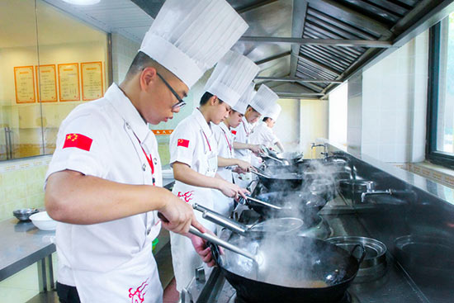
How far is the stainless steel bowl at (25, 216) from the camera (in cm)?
195.6
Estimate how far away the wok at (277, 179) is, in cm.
212.5
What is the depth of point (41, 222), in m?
1.749
